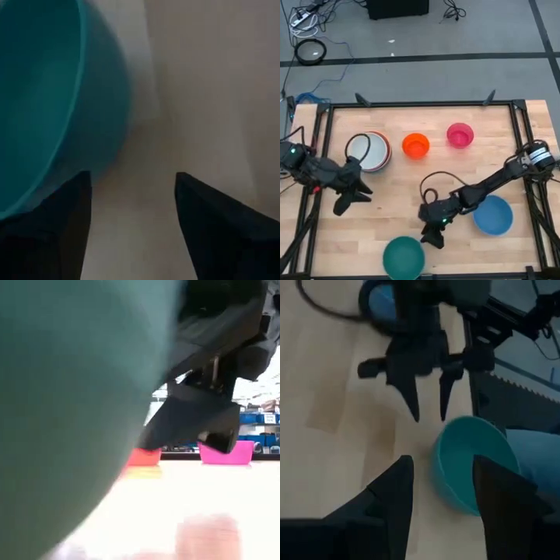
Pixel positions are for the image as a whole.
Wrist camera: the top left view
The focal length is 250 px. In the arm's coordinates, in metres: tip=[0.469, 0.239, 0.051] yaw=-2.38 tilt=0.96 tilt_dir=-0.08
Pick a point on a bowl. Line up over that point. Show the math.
Bowl: at (35, 109)
Going straight down, the gripper lands at: (186, 191)
Offset right in the picture ≈ -0.112 m
Offset up in the picture ≈ 0.074 m
Picture right, in the arm's axes = (cos(yaw), sin(yaw)) = (cos(-2.38), sin(-2.38)) = (-0.724, -0.690)
Picture up, in the arm's axes = (-sin(yaw), cos(yaw)) = (0.690, -0.724)
Move = offset right × picture right + offset up × picture up = -0.112 × (-0.724, -0.690) + 0.074 × (0.690, -0.724) = (0.132, 0.024) m
New position = tip + move = (0.469, 0.239) + (0.132, 0.024) = (0.601, 0.263) m
Distance to move = √(0.132² + 0.024²) = 0.134 m
Lined up before moving (within 0.02 m)? 0.134 ≥ 0.02, so no
